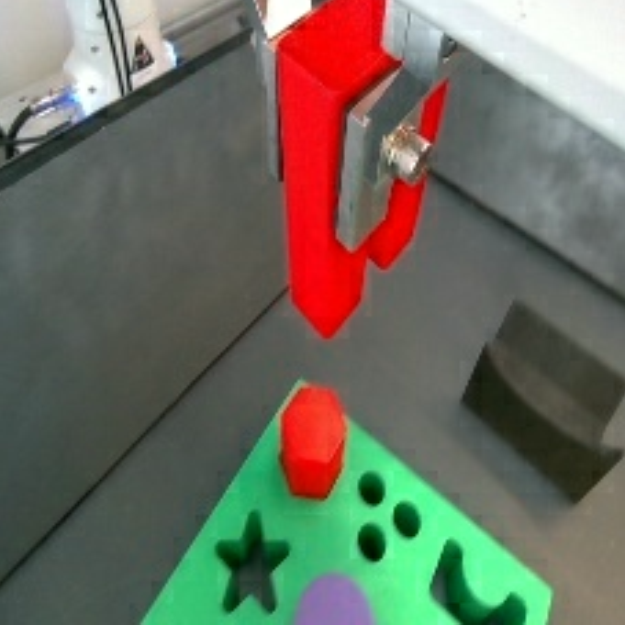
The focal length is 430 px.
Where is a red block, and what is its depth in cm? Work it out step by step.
Position in the image: (315, 425)
Edge pixels: (282, 443), (342, 443)
Size in the image = 342 - 282 = 60 px
Real size ≈ 4.4 cm
Depth = focal length * real size / size in the image = 430 * 4.4 / 60 = 31.5 cm
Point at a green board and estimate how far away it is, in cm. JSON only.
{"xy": [384, 527], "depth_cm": 33.3}
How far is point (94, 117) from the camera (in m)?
0.416
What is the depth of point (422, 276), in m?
0.536
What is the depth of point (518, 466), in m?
0.411
